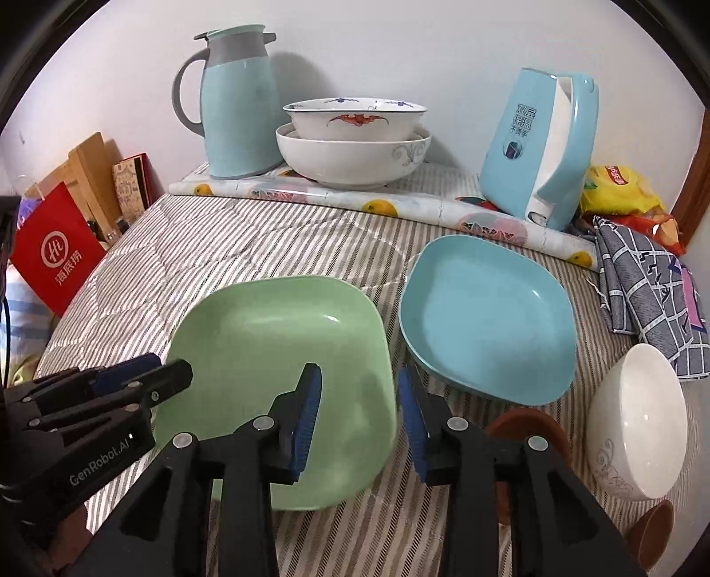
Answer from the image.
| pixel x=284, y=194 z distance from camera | 293 millimeters. |
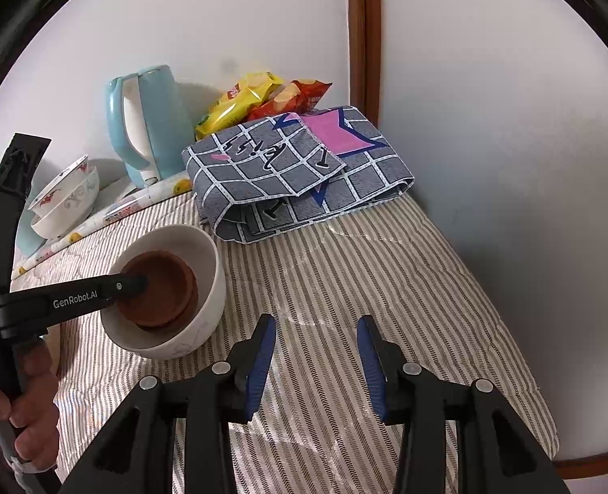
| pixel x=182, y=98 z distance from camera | 404 millimeters. |
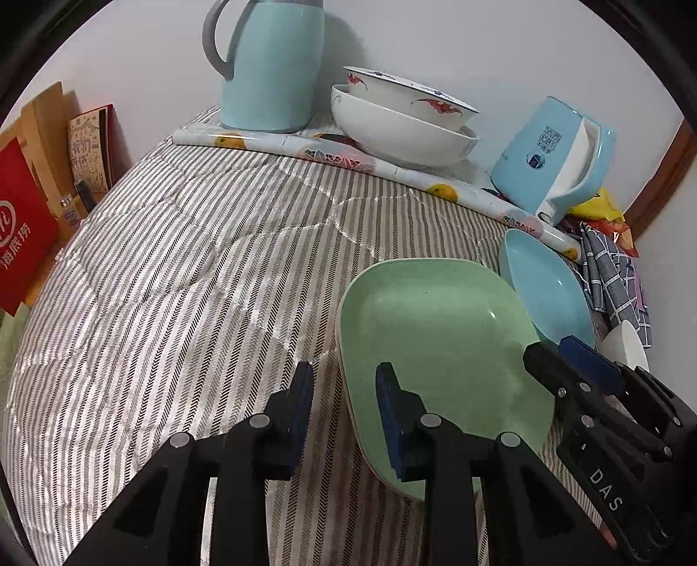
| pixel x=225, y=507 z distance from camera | 44 millimeters. |
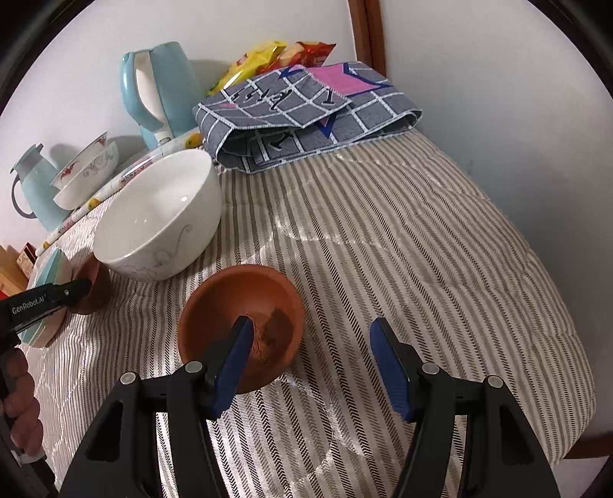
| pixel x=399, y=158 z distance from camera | 219 millimeters. |
